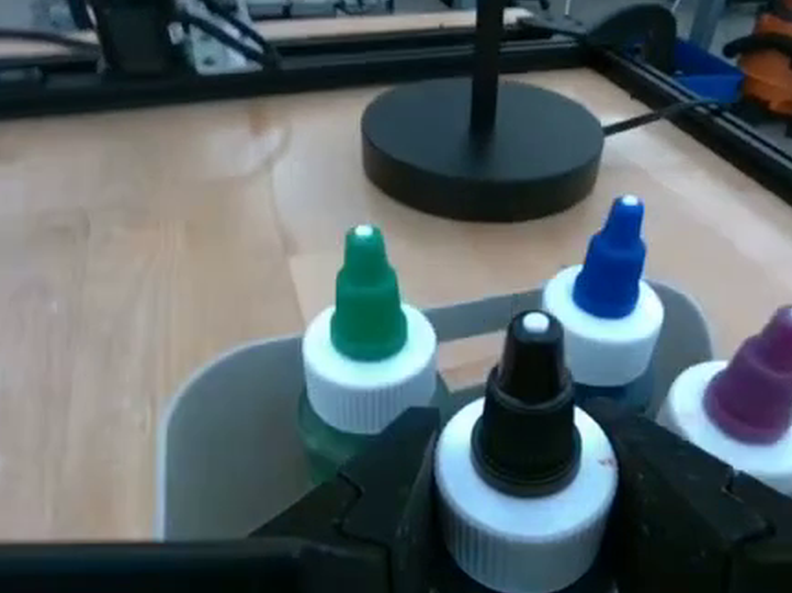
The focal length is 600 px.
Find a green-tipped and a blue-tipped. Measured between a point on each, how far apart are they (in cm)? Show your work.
Green-tipped: at (370, 316), depth ≈ 10.5 cm
Blue-tipped: at (607, 287), depth ≈ 12.2 cm
Gap across the image ≈ 4.6 cm
Depth gap = 12.2 - 10.5 = 1.7 cm
Total distance = √(gap across the image² + depth gap²) = √(4.6² + 1.7²) = 4.9 cm
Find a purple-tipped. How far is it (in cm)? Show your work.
Location: (754, 390)
Edge pixels: (736, 439), (786, 306)
Apparent size = √((786 - 736)² + (439 - 306)²) = 142 px
Physical size ≈ 2.5 cm
Depth = focal length × physical size / apparent size = 600 × 2.5 / 142 = 10.6 cm
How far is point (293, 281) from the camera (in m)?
0.288
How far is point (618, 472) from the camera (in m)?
0.087
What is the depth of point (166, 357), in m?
0.247
